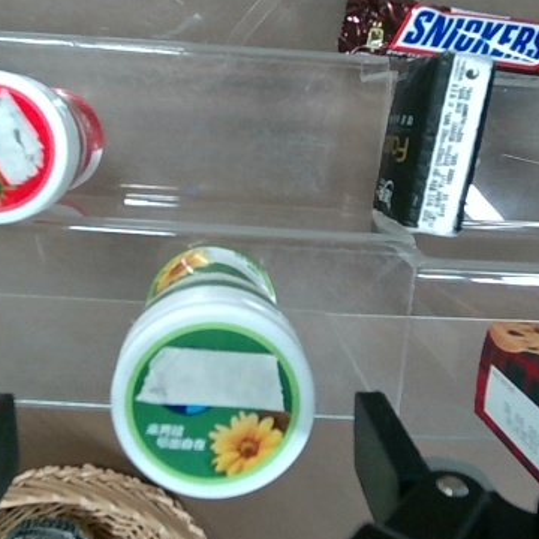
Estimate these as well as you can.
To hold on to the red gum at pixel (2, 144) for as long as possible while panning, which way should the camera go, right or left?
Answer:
left
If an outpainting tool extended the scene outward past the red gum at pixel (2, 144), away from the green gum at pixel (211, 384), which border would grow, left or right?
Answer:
left
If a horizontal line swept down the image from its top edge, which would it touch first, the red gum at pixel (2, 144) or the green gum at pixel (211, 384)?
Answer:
the red gum
